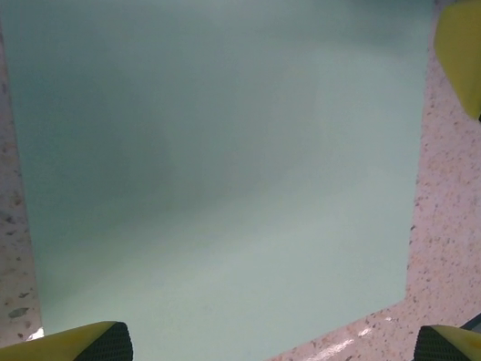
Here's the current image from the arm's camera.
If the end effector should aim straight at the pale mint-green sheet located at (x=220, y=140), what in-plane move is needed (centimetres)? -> left 2.0 / up 3.6
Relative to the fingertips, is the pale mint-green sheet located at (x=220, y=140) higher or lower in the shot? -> higher
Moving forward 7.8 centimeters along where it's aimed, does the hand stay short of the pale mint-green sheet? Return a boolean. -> false
